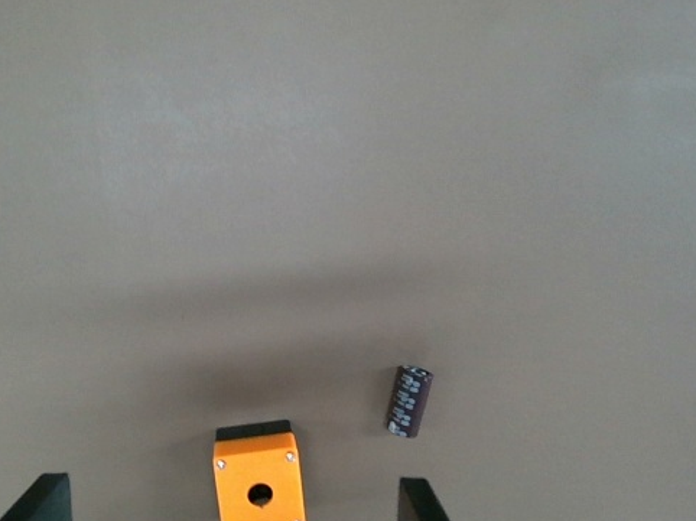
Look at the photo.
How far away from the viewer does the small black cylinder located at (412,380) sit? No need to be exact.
51 centimetres
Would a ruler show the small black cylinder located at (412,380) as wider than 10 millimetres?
yes
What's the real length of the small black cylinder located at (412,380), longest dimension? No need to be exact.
7 centimetres
